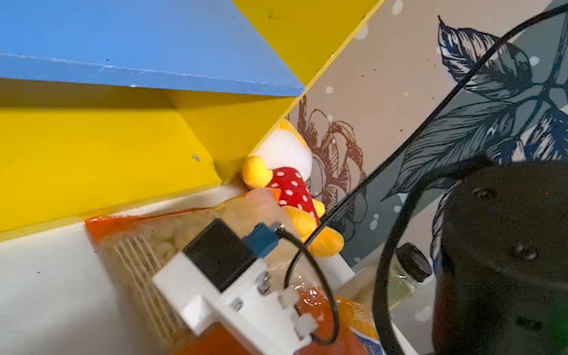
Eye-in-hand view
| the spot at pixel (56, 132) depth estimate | 14.3 in |
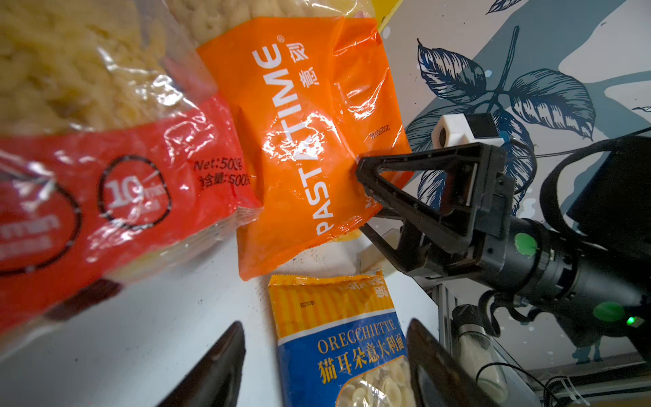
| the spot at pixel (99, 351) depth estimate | 6.3 in |
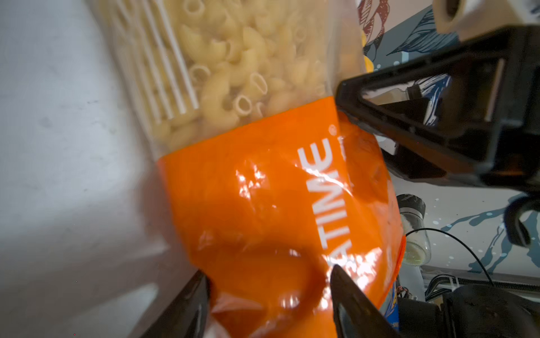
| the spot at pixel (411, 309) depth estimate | 9.2 in |
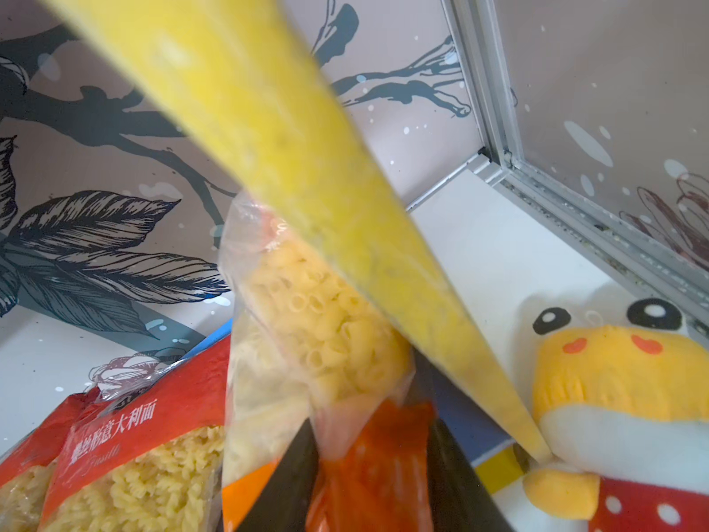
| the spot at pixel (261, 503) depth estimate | 2.5 in |
